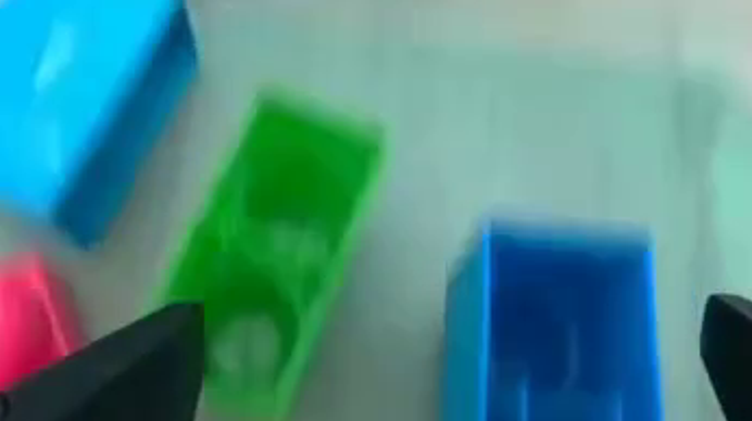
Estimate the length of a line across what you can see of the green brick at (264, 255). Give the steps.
True span ≈ 3.1 cm
Endpoints: (191, 227), (339, 284)
Span in the image = √((339 - 191)² + (284 - 227)²) = 159 px
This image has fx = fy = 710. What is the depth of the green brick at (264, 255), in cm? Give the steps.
Distance from the camera = focal length × true span / span in the image = 710 × 3.1 / 159 = 13.8 cm
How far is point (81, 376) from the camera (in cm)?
7.9
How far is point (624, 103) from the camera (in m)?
0.208
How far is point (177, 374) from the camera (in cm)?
9.6
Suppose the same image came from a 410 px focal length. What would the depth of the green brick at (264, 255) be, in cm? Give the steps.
Distance from the camera = focal length × true span / span in the image = 410 × 3.1 / 159 = 8.0 cm
